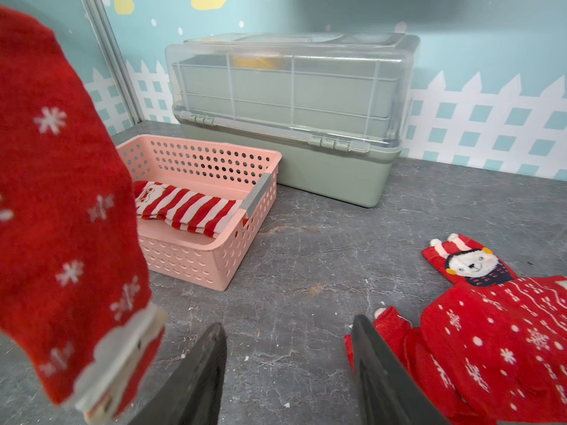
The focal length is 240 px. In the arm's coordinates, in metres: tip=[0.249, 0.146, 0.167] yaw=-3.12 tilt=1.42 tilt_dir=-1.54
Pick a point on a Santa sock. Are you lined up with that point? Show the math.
Santa sock: at (50, 272)
Spot straight below the gripper: below the image
Error right in the image ≈ -0.102 m
Error up in the image ≈ 0.019 m
Image right, in the arm's axes = (cos(yaw), sin(yaw)) = (cos(-3.12), sin(-3.12)) = (-1.000, -0.022)
Image up, in the arm's axes = (-sin(yaw), cos(yaw)) = (0.022, -1.000)
Move = error right × image right + error up × image up = -0.102 × (-1.000, -0.022) + 0.019 × (0.022, -1.000) = (0.102, -0.017) m
Target = tip + move = (0.249, 0.146) + (0.102, -0.017) = (0.351, 0.129) m
Length of the move = √(0.102² + (-0.017)²) = 0.103 m
Lined up (within 0.02 m)? 0.103 ≥ 0.02, so no
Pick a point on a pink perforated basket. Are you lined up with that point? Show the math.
Pink perforated basket: at (224, 170)
Spot straight below the gripper: below the image
Error right in the image ≈ -0.120 m
Error up in the image ≈ 0.355 m
Image right, in the arm's axes = (cos(yaw), sin(yaw)) = (cos(-3.12), sin(-3.12)) = (-1.000, -0.022)
Image up, in the arm's axes = (-sin(yaw), cos(yaw)) = (0.022, -1.000)
Move = error right × image right + error up × image up = -0.120 × (-1.000, -0.022) + 0.355 × (0.022, -1.000) = (0.128, -0.352) m
Target = tip + move = (0.249, 0.146) + (0.128, -0.352) = (0.377, -0.206) m
Length of the move = √(0.128² + (-0.352)²) = 0.375 m
Lined up (within 0.02 m)? 0.375 ≥ 0.02, so no
